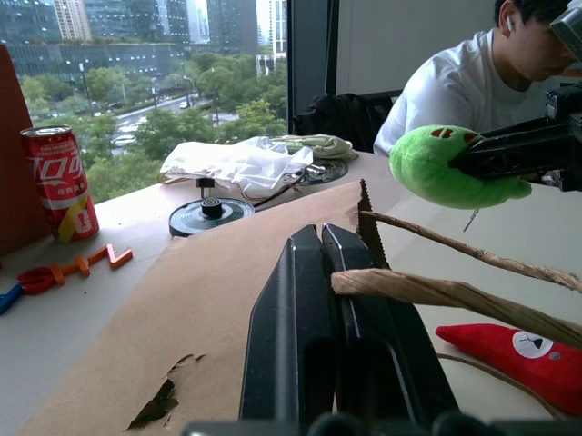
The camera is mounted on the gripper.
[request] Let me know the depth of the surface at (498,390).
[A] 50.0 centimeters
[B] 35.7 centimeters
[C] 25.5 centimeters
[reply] [C] 25.5 centimeters
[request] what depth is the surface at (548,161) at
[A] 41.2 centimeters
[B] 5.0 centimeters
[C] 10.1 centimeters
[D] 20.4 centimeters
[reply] [D] 20.4 centimeters
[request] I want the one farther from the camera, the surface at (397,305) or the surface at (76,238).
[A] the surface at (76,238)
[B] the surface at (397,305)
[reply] [A] the surface at (76,238)
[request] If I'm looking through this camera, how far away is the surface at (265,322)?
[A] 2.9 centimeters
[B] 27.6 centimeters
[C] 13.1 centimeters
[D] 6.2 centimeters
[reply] [D] 6.2 centimeters
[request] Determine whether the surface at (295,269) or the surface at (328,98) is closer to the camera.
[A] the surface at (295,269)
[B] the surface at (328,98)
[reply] [A] the surface at (295,269)
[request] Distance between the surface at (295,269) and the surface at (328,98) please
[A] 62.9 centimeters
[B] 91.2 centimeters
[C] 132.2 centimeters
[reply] [B] 91.2 centimeters
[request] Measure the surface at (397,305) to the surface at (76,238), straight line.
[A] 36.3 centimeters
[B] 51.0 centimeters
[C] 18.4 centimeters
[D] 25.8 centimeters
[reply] [B] 51.0 centimeters
